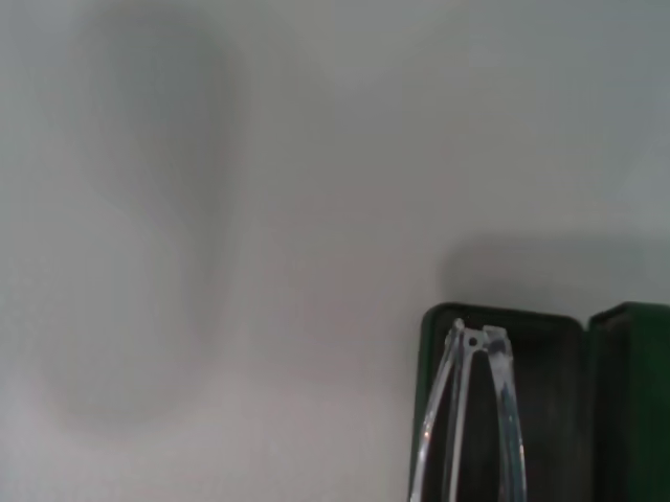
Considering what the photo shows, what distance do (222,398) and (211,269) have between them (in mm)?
53

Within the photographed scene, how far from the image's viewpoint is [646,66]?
1.028 ft

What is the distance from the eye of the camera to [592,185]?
0.29 m

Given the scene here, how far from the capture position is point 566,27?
0.31 meters

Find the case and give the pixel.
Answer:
(433,356)

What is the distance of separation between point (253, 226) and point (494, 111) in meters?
0.12

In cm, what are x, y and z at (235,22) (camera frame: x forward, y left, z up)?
(28.4, 4.8, 10.2)

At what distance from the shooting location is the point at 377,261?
0.896 feet

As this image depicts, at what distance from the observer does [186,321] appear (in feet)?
0.84

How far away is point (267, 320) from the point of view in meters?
0.26

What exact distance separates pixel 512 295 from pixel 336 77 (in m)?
0.12

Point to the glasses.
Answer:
(461, 419)

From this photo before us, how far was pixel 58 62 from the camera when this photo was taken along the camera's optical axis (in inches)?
10.51

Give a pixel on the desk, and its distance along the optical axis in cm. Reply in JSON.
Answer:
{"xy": [261, 210], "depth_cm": 27.0}

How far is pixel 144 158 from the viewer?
26.6 centimetres

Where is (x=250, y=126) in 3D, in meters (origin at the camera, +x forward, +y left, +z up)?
(0.276, 0.040, 0.055)

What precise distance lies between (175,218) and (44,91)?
0.07m
